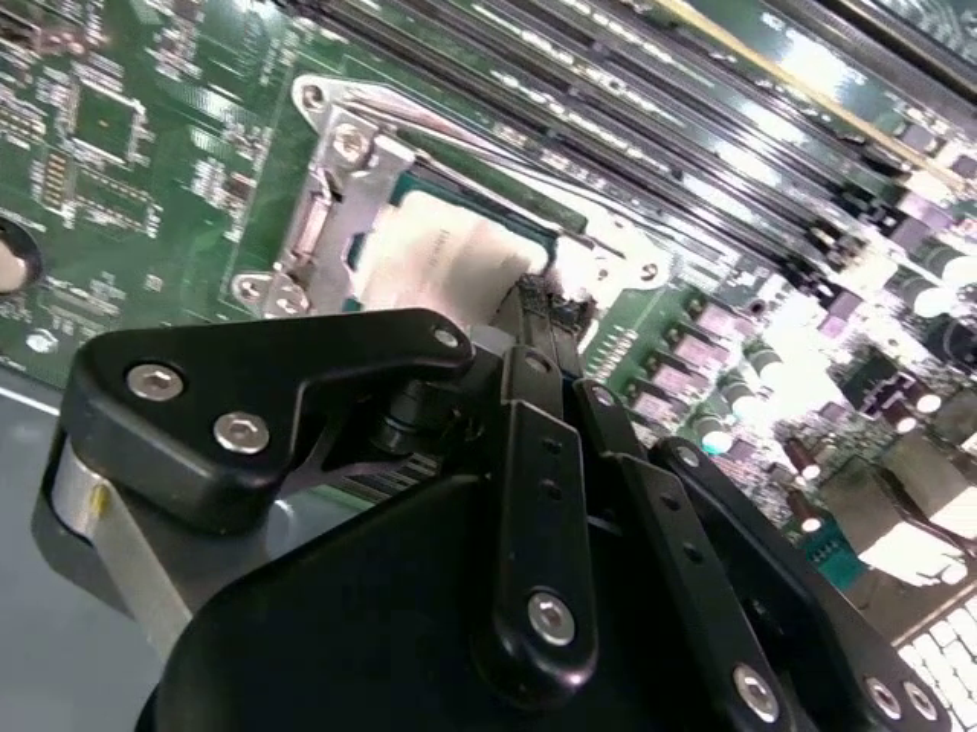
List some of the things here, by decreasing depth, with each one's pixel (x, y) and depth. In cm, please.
- cylindrical capacitor: [809, 519]; 18.5 cm
- cylindrical capacitor: [802, 459]; 17.8 cm
- cylindrical capacitor: [715, 439]; 17.6 cm
- cylindrical capacitor: [742, 401]; 16.9 cm
- cylindrical capacitor: [895, 414]; 16.6 cm
- cylindrical capacitor: [767, 363]; 16.5 cm
- cylindrical capacitor: [918, 394]; 16.2 cm
- cylindrical capacitor: [951, 340]; 15.3 cm
- cylindrical capacitor: [925, 299]; 15.3 cm
- green motherboard: [154, 154]; 15.2 cm
- cylindrical capacitor: [957, 270]; 14.9 cm
- black memory slot: [602, 107]; 13.9 cm
- black memory slot: [428, 64]; 13.6 cm
- black memory slot: [664, 86]; 13.6 cm
- black memory slot: [896, 70]; 13.1 cm
- black memory slot: [881, 25]; 12.6 cm

